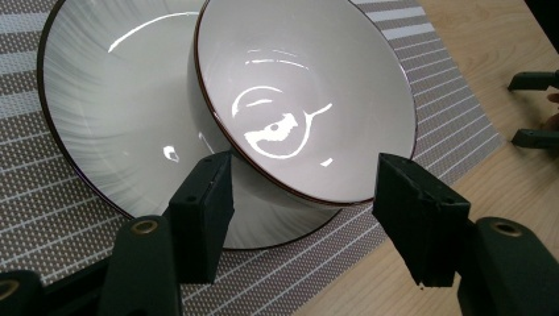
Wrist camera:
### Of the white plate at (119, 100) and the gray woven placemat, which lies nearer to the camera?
The gray woven placemat

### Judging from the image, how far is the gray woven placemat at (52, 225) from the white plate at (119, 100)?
6.8 centimetres

